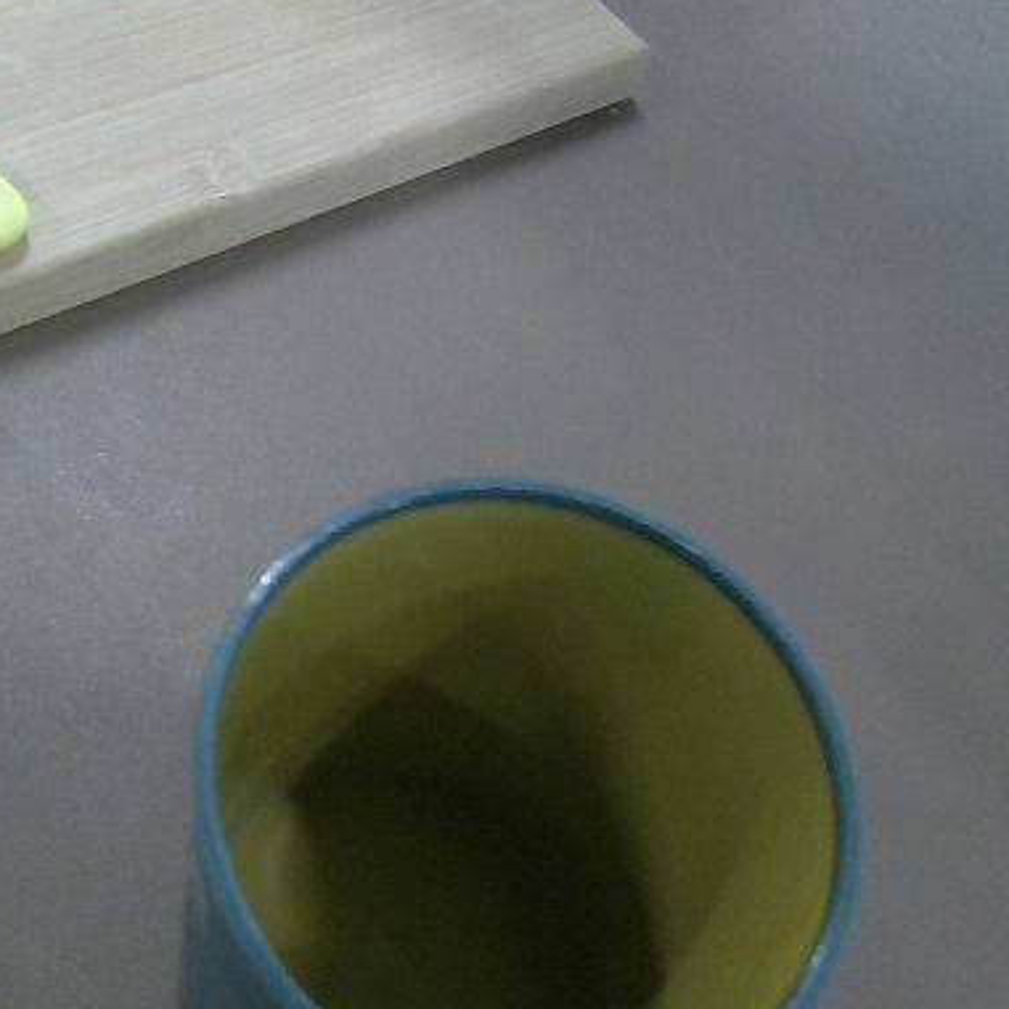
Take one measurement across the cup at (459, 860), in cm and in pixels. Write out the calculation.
Real size ≈ 8.0 cm
Opposite edges: (197, 860), (856, 860)
Apparent size = 856 - 197 = 659 px
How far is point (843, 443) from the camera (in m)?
0.314
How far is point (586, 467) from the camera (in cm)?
29.6
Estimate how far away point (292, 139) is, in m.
0.313
